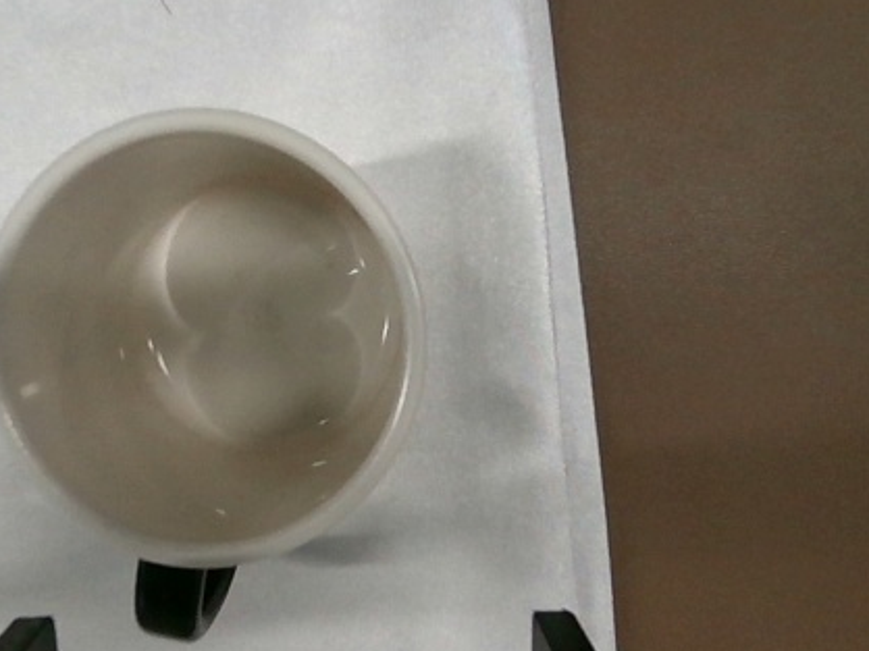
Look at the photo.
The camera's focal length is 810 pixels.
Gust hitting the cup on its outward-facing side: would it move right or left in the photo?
right
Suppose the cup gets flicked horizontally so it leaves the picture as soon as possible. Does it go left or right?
left
